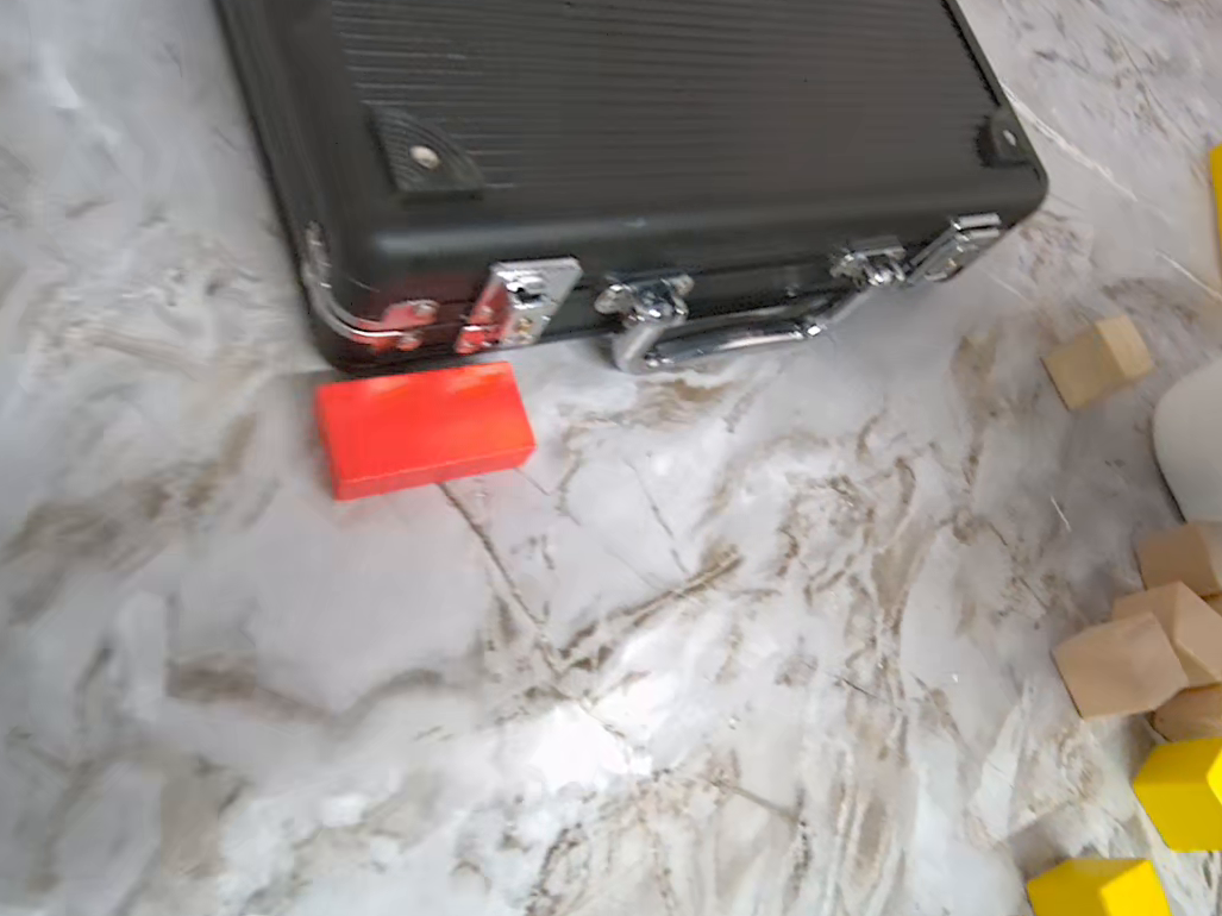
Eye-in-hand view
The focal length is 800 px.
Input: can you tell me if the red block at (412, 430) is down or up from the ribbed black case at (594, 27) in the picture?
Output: down
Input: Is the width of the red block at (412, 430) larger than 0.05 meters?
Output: No
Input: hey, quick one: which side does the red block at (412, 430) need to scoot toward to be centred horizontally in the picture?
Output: right
